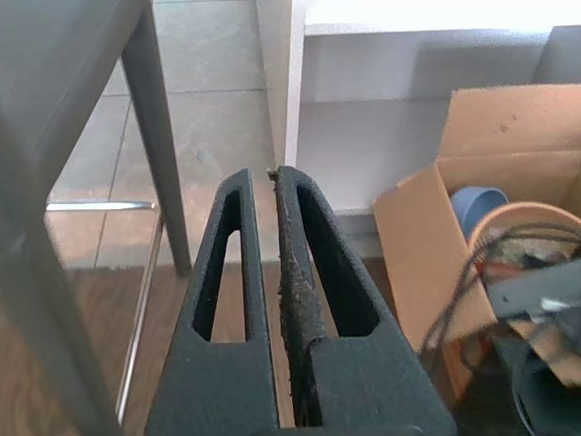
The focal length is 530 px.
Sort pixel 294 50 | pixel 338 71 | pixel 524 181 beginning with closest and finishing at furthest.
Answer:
pixel 294 50 → pixel 524 181 → pixel 338 71

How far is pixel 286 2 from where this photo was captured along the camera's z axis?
70.3 centimetres

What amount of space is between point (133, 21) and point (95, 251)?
1.877ft

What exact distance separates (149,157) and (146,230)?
30.3 cm

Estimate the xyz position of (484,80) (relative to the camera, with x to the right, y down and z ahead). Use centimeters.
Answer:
(38.8, -27.9, 111.8)

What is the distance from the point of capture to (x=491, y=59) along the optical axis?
42.57 inches

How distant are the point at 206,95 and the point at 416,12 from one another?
762 millimetres

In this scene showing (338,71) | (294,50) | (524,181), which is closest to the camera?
(294,50)

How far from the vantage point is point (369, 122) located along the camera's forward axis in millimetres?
1058

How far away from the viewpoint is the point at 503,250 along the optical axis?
2.615 feet

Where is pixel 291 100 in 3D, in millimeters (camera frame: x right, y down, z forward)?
(0, -163, 736)

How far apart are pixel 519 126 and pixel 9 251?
722 mm

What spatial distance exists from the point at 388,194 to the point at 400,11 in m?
0.29

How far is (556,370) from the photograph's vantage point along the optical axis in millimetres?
527

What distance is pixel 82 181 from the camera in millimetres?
1090

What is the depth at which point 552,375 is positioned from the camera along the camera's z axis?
545 millimetres

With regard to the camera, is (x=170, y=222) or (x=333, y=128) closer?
(x=170, y=222)

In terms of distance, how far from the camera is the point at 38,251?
1.013 feet

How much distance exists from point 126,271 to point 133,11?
0.55 meters

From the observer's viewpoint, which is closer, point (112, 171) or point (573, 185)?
point (573, 185)

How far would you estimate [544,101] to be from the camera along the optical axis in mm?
771

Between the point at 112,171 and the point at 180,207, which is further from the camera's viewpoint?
the point at 112,171

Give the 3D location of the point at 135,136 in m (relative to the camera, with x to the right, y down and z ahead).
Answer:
(-0.364, -0.189, 1.202)
